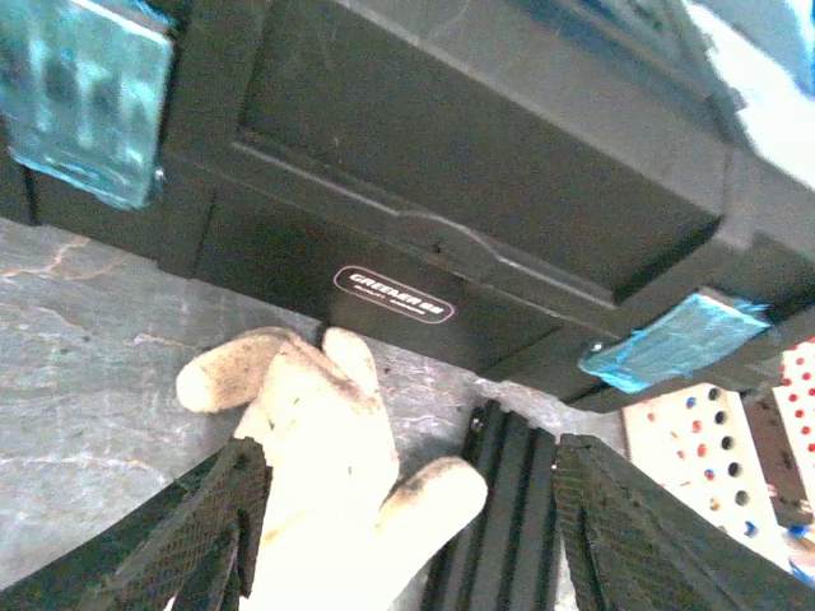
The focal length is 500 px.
Prompt: TCP to the black toolbox seen at column 484, row 167, side/vertical/depth components in cm? Leave out the unit. Count right and down and forward as positive.
Response: (2, -4, 12)

Prompt: TCP to the black slotted rail seen at column 510, row 522, side/vertical/depth components in cm? Leave out the unit. Positive means right and down and forward.
Response: (5, 13, 11)

Prompt: Sideways distance, fingertips to the white work glove seen at column 320, row 484 in cm? Leave out the unit. Positive means right.
Response: -4

